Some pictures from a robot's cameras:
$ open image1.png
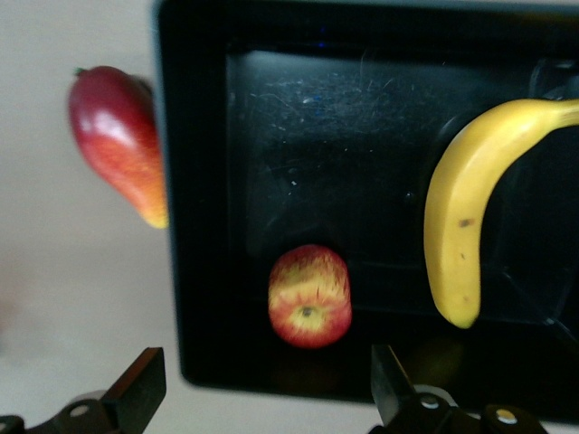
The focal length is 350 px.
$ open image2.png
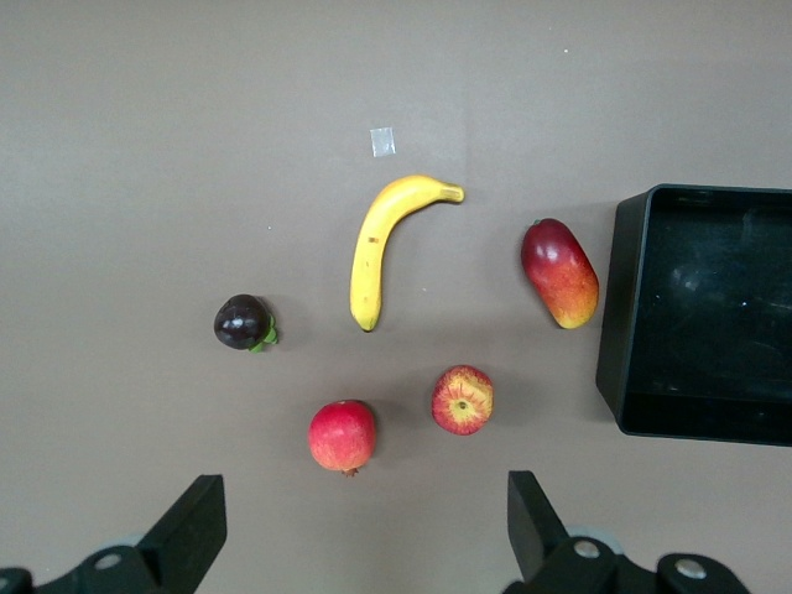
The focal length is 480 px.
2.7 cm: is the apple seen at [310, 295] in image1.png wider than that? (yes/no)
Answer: Yes
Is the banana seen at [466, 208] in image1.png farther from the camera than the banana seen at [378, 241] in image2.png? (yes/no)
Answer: No
